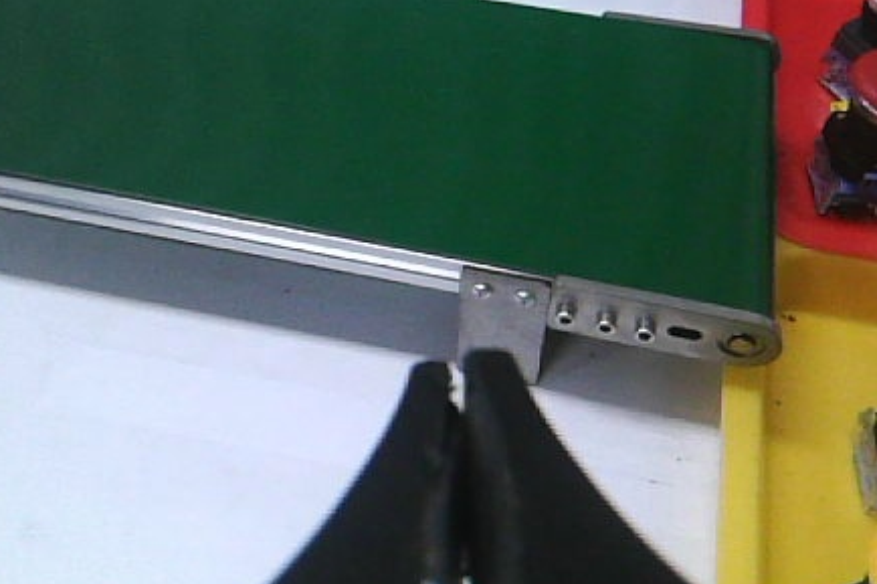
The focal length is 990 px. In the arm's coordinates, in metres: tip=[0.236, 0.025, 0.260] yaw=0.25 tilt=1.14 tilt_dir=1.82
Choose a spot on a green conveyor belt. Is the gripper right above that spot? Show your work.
Green conveyor belt: at (277, 98)
Where the gripper would land: below the image
Gap right in the image ≈ -0.078 m
Gap up in the image ≈ 0.250 m
Image right, in the arm's axes = (cos(yaw), sin(yaw)) = (cos(0.25), sin(0.25)) = (0.969, 0.247)
Image up, in the arm's axes = (-sin(yaw), cos(yaw)) = (-0.247, 0.969)
Move = gap right · image right + gap up · image up = -0.078 · (0.969, 0.247) + 0.250 · (-0.247, 0.969) = (-0.137, 0.223) m
Target = tip + move = (0.236, 0.025) + (-0.137, 0.223) = (0.099, 0.248) m
Distance to move = √((-0.137)² + 0.223²) = 0.262 m
Lined up (within 0.02 m)? 0.262 ≥ 0.02, so no
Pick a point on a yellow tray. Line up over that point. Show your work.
Yellow tray: at (783, 508)
Where the gripper would land: below the image
Gap right in the image ≈ 0.115 m
Gap up in the image ≈ 0.109 m
Image right, in the arm's axes = (cos(yaw), sin(yaw)) = (cos(0.25), sin(0.25)) = (0.969, 0.247)
Image up, in the arm's axes = (-sin(yaw), cos(yaw)) = (-0.247, 0.969)
Move = gap right · image right + gap up · image up = 0.115 · (0.969, 0.247) + 0.109 · (-0.247, 0.969) = (0.085, 0.134) m
Target = tip + move = (0.236, 0.025) + (0.085, 0.134) = (0.321, 0.159) m
Distance to move = √(0.085² + 0.134²) = 0.159 m
Lined up to begin with (within 0.02 m)? 0.159 ≥ 0.02, so no
